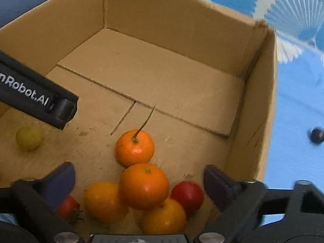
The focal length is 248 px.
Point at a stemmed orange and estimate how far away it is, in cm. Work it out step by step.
Position in the image: (135, 147)
Edge pixels: (119, 137), (151, 137)
Apparent span = 151 − 119 = 32 px
Actual span ≈ 3.1 cm
Depth = focal length × actual span ÷ apparent span = 248 × 3.1 ÷ 32 = 24.0 cm
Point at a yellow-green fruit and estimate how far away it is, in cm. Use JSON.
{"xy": [29, 138], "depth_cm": 24.0}
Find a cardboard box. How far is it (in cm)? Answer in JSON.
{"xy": [268, 93], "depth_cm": 20.9}
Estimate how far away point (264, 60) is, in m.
0.280
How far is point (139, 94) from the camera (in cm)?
32.6
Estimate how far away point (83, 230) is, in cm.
20.2
